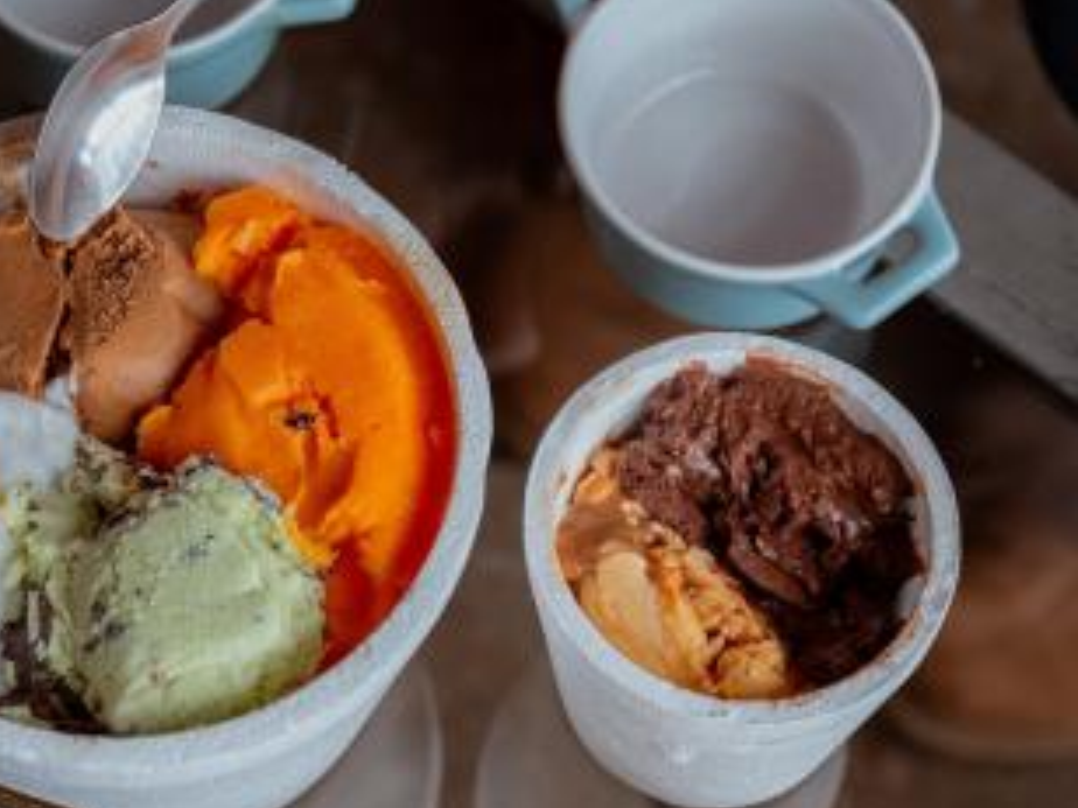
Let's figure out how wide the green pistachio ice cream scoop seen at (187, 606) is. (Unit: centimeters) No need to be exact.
5 centimeters
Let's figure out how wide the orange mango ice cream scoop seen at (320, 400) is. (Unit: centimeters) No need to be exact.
7 centimeters
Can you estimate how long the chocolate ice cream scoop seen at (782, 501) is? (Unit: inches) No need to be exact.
3 inches
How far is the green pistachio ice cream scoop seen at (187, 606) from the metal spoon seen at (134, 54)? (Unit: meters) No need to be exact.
0.14 meters
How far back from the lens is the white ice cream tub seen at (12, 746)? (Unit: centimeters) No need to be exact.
74 centimeters
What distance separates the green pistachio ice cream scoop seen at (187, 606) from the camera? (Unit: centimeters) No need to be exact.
75 centimeters
